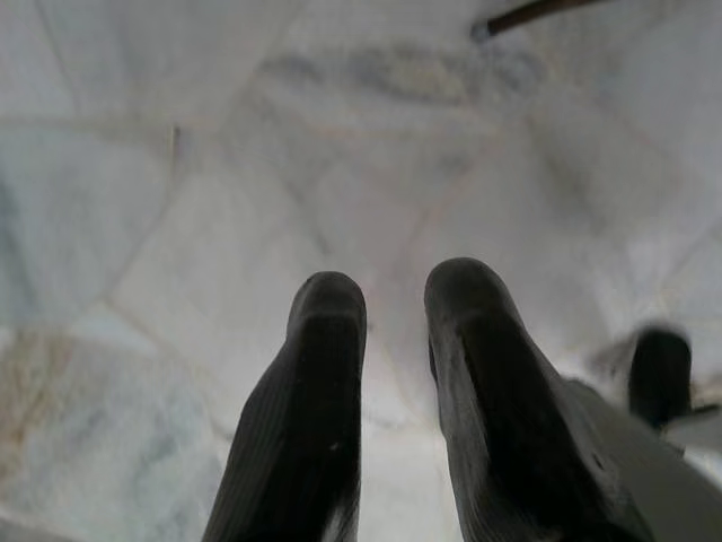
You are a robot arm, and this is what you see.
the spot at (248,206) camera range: 26.6 inches
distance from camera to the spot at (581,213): 25.0 inches
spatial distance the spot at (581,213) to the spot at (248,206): 18.4 inches
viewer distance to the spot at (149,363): 27.5 inches
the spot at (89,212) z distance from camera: 27.8 inches
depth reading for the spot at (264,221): 26.5 inches
